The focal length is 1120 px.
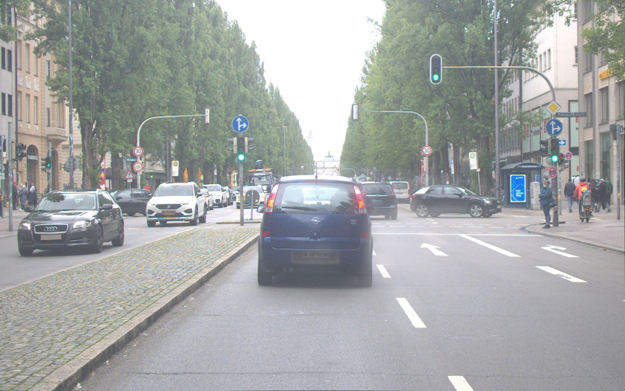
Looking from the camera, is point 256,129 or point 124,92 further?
point 124,92

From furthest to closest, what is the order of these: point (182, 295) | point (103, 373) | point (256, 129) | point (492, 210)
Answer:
point (492, 210) > point (256, 129) > point (182, 295) > point (103, 373)

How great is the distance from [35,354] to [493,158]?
6613 cm

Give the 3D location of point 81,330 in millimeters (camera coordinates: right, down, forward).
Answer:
(-2129, 1278, 10364)

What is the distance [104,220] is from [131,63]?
174 feet

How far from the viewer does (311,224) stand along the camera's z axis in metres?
15.3

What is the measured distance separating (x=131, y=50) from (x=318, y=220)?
62.3m

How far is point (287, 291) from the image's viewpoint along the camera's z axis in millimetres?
15412

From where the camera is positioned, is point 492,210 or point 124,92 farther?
point 124,92

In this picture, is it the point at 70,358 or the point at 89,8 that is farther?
the point at 89,8

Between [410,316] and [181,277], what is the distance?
4525mm

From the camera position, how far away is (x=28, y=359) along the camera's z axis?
8.60m

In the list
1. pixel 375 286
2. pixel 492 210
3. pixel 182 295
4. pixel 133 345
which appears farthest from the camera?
pixel 492 210

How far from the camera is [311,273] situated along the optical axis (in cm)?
1565

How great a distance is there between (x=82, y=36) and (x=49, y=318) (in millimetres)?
64286

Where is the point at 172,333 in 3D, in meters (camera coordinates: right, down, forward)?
(-1.36, 1.38, 10.96)

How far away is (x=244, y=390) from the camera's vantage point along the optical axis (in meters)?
8.06

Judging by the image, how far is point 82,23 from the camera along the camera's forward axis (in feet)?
242

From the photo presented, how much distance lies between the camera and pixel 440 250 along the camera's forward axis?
82.1ft

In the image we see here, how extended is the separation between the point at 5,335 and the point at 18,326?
58 cm

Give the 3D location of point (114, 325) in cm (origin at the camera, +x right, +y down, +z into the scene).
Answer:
(-187, 127, 1066)

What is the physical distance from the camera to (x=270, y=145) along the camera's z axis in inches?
1563

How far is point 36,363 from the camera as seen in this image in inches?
329
